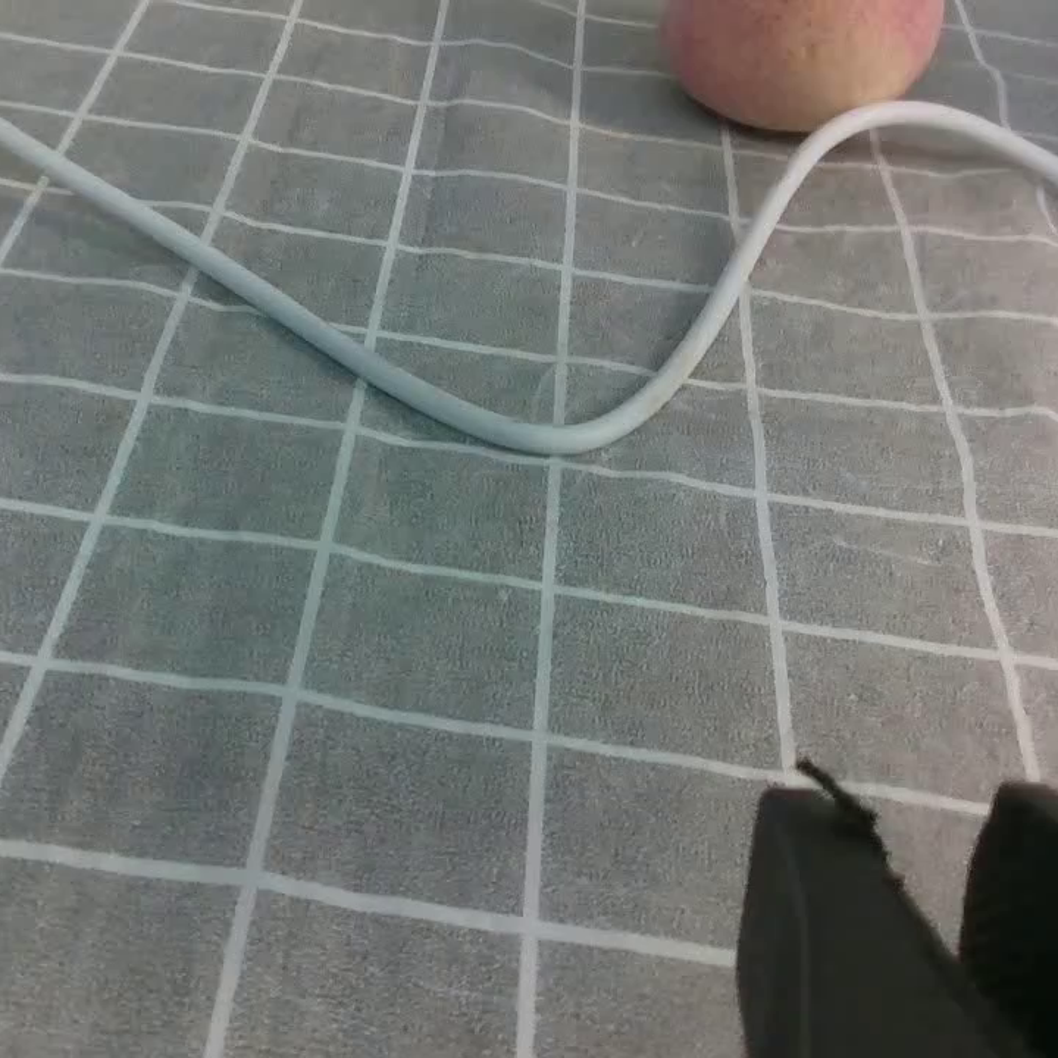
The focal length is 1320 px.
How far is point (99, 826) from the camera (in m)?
0.210
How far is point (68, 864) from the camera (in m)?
0.205
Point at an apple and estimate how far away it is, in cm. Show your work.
Position in the image: (776, 60)
Endpoints: (670, 66), (926, 66)
Size in pixels = 926 - 670 = 256 px
True size ≈ 7.2 cm
Depth = focal length · true size / size in pixels = 1320 · 7.2 / 256 = 37.1 cm
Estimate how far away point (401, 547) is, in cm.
26.4
